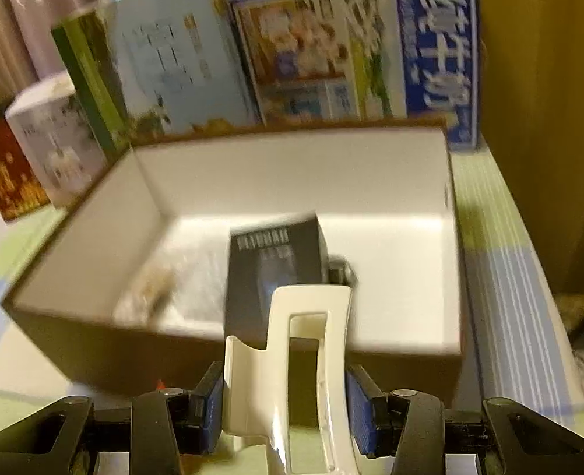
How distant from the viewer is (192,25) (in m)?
0.429

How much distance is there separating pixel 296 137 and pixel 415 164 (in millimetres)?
117

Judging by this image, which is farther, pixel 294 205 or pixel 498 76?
pixel 498 76

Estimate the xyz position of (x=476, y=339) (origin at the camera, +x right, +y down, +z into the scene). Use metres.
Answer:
(0.152, 0.082, 0.329)

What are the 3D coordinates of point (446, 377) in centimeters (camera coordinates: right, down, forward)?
(8.2, 7.3, 21.2)

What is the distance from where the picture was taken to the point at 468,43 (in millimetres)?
432

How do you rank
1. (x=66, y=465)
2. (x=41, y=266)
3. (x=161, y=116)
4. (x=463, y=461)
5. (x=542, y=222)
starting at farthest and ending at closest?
1. (x=542, y=222)
2. (x=161, y=116)
3. (x=41, y=266)
4. (x=463, y=461)
5. (x=66, y=465)

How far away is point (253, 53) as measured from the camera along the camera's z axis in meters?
0.491

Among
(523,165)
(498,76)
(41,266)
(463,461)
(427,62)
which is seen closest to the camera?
(463,461)

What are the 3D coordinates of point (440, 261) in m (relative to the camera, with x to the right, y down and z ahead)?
(0.141, 0.021, 0.398)

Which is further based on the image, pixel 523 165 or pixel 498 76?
pixel 523 165

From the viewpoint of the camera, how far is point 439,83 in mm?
473

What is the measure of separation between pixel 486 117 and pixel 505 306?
366 mm

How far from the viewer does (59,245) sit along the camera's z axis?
1.193 ft

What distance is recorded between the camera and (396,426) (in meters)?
0.092

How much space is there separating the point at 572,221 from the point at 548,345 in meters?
0.529

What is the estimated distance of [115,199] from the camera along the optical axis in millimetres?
446

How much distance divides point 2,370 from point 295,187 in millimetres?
390

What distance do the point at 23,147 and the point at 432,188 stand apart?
549 mm

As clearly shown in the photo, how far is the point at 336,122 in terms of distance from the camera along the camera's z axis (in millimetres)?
396

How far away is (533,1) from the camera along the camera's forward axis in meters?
0.468

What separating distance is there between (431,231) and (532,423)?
0.370 m

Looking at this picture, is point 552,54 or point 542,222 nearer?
point 552,54
